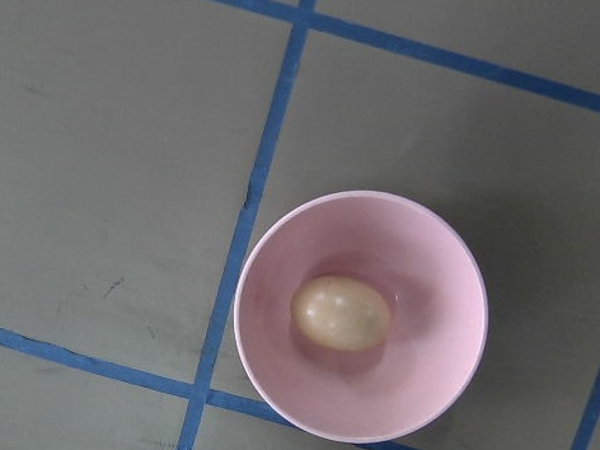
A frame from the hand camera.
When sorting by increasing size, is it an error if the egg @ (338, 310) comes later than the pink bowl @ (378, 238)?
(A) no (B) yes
B
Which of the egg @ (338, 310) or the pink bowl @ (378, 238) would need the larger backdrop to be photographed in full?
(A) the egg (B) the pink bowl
B
